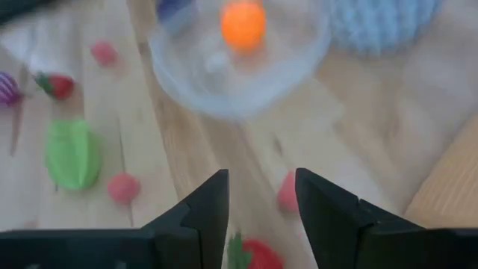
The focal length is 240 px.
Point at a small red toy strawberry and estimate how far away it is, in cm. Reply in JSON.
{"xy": [57, 84], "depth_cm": 31.4}
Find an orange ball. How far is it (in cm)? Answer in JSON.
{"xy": [243, 18], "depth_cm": 25.4}
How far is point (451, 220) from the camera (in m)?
0.141
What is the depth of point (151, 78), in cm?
31.2
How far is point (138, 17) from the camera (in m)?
0.400
